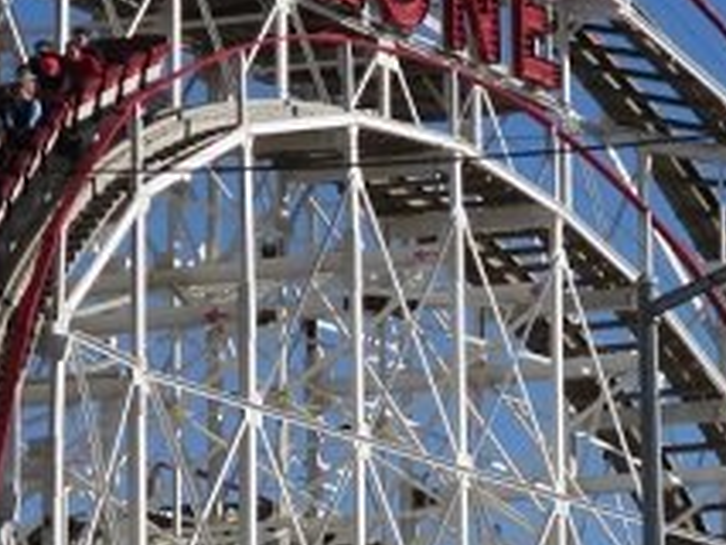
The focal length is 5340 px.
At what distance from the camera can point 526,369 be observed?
5525cm

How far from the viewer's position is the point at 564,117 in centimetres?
5568

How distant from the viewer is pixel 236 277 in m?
49.7

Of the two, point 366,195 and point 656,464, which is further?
point 366,195

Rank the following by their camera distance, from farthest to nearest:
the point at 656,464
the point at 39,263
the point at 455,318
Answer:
the point at 455,318, the point at 39,263, the point at 656,464

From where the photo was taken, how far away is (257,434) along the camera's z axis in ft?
157

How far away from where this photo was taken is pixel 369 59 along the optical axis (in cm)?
5359

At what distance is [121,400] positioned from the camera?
50.5 m

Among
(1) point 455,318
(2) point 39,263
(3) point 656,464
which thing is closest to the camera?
(3) point 656,464

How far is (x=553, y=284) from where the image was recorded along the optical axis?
54.1m

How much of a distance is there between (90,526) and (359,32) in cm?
869

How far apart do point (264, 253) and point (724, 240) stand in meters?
8.21

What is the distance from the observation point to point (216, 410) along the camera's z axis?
173 ft

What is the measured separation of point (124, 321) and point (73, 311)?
15.6 ft

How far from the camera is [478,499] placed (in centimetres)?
5320

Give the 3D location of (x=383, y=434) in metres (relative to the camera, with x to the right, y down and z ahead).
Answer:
(0.21, 1.66, 54.82)

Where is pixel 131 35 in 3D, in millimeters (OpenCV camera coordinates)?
(-2153, -2200, 49576)

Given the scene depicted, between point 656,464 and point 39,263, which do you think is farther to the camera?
point 39,263

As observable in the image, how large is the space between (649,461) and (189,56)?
20.0 meters

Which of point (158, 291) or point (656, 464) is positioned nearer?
point (656, 464)

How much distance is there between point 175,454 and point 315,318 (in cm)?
743

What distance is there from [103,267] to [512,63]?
29.4 feet

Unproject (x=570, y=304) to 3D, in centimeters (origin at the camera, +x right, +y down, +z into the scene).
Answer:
(223, 35, 5739)
